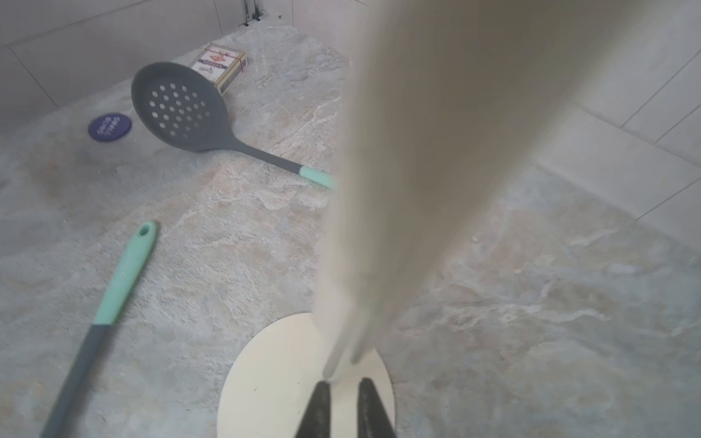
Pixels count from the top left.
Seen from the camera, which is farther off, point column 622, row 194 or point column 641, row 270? Point column 622, row 194.
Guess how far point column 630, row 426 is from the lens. About 9.9 inches.
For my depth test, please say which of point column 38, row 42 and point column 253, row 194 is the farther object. Point column 38, row 42.
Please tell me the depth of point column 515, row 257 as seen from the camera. About 13.1 inches.
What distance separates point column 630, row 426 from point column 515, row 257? About 6.4 inches.
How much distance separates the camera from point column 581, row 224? About 14.5 inches.
